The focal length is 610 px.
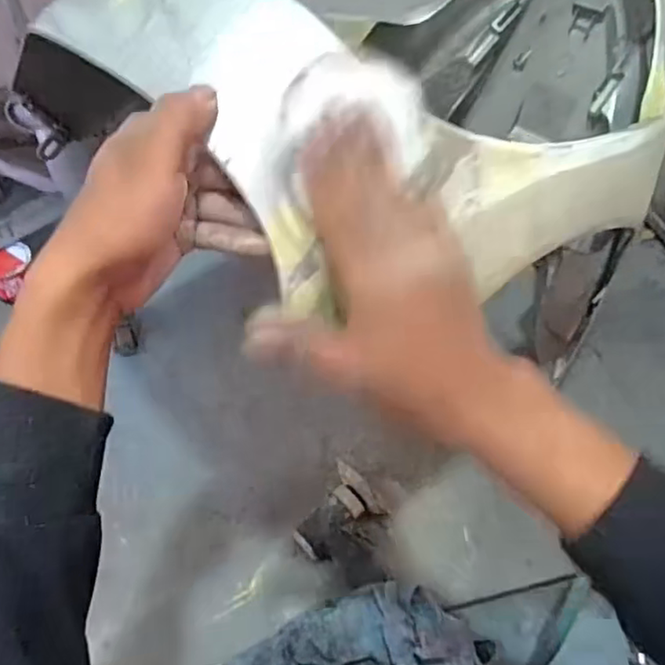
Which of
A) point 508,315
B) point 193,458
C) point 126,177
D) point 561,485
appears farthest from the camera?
point 508,315

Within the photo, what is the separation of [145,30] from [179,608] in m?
0.592

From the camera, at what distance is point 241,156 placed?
29.6 centimetres

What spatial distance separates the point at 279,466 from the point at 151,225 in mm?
534

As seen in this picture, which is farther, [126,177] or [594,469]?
[594,469]

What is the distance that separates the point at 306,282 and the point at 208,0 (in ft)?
0.522

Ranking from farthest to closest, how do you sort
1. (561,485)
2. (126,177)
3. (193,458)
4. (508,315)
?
(508,315) → (193,458) → (561,485) → (126,177)

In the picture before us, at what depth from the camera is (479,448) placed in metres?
0.311

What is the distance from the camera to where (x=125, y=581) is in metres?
0.672

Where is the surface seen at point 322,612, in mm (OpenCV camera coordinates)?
(-12, 273, 607)

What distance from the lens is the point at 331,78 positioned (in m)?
0.305

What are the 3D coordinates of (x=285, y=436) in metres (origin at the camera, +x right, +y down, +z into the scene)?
(-0.062, 0.131, 0.778)

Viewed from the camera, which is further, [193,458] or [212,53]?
[193,458]

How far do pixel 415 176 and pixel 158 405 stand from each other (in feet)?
1.919

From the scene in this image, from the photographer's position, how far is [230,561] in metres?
0.695

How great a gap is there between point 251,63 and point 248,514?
0.546 m

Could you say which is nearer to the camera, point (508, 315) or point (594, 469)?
point (594, 469)

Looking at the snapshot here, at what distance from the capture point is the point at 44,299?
0.255m

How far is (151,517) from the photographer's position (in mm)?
712

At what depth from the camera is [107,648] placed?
2.076ft

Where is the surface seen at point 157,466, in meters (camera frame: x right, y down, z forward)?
(-0.221, 0.166, 0.755)

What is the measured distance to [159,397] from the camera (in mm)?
812

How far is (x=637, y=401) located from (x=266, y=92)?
760mm
